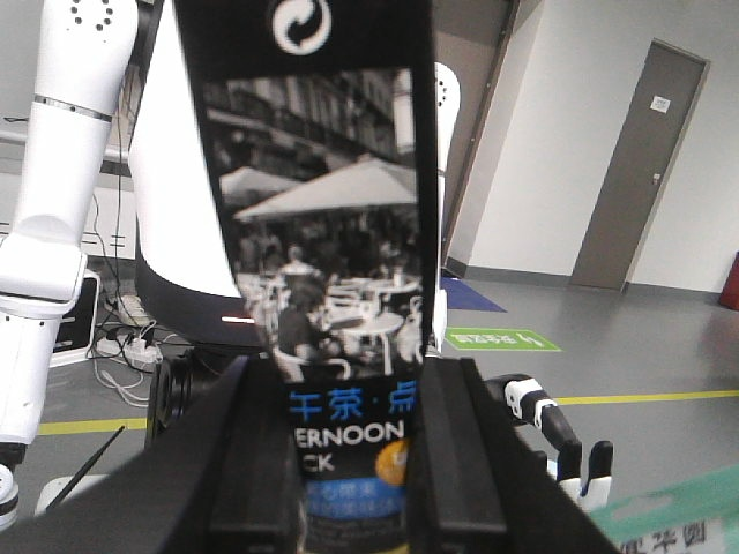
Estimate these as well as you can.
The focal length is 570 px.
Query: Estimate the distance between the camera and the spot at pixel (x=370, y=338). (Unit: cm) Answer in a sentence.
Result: The depth is 8.5 centimeters.
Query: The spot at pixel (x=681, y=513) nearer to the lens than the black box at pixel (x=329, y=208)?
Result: no
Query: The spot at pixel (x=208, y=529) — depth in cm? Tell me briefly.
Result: Somewhere near 7.4 centimeters.
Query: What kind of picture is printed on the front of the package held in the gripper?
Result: It is a black-and-white photo of an outdoor café with umbrellas and tables.
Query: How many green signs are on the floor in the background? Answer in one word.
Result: One
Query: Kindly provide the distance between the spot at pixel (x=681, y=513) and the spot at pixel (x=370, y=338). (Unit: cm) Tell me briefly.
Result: Close to 19.8 centimeters.
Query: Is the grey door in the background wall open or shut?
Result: The grey door is shut.
